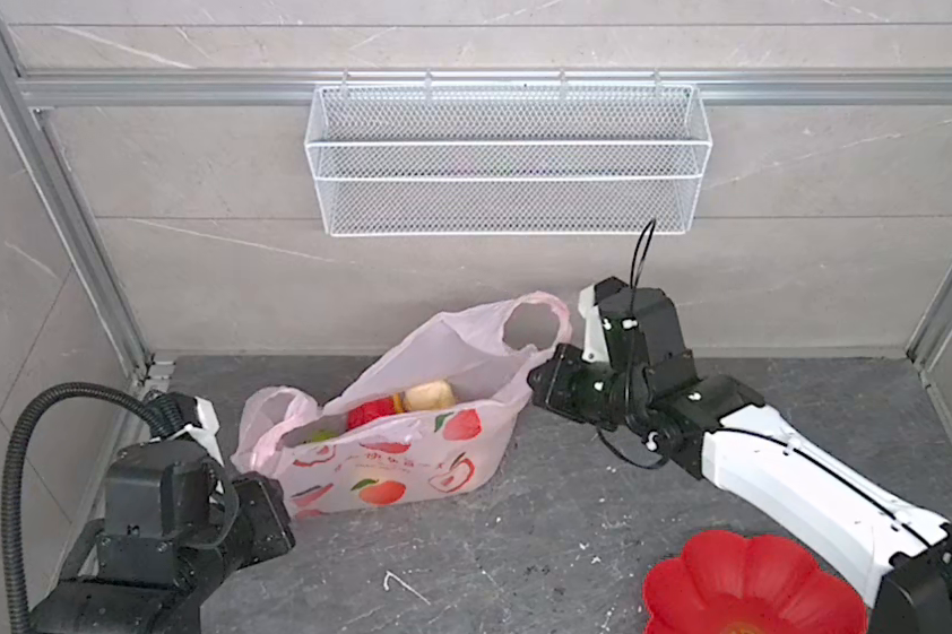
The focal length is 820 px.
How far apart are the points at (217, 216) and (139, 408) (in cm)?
57.7
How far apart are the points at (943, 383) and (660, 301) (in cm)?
78.5
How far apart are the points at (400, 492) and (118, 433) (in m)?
0.474
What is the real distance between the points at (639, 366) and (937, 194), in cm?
62.6
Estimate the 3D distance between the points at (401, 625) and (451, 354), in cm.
32.1
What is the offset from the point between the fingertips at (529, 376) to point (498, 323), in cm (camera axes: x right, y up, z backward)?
-3.4, 6.3, -3.7
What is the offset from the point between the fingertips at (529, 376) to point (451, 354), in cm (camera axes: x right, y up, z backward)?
-8.9, 3.1, -6.9
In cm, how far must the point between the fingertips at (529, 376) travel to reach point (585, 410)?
12.3
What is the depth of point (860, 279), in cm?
117.1
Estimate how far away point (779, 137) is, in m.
1.001
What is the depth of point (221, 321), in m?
1.227
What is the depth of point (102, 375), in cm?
119.0
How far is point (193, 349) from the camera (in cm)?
126.0
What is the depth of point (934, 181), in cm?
105.1
